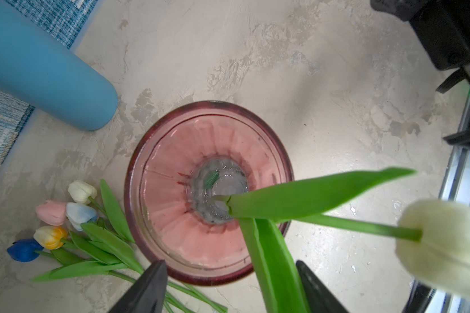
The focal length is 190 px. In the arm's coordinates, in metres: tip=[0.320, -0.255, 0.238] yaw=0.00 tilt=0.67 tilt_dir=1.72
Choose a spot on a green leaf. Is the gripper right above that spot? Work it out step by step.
Green leaf: pixel (278, 292)
Going straight down, the gripper lands at: (228, 264)
Error right in the picture ≈ 0.023 m
Error up in the picture ≈ -0.002 m
Picture right, in the arm's axes = (cos(yaw), sin(yaw)) = (cos(0.00), sin(0.00)) = (1.000, 0.000)
Picture up, in the arm's axes = (-sin(yaw), cos(yaw)) = (0.000, 1.000)
Move = error right × picture right + error up × picture up = 0.023 × (1.000, 0.000) + (-0.002) × (0.000, 1.000) = (0.023, -0.002) m
Goal = tip + move = (0.320, -0.255) + (0.023, -0.002) = (0.343, -0.257) m
Length of the move = √(0.023² + (-0.002)²) = 0.023 m
Lined up (within 0.02 m)? 0.023 ≥ 0.02, so no
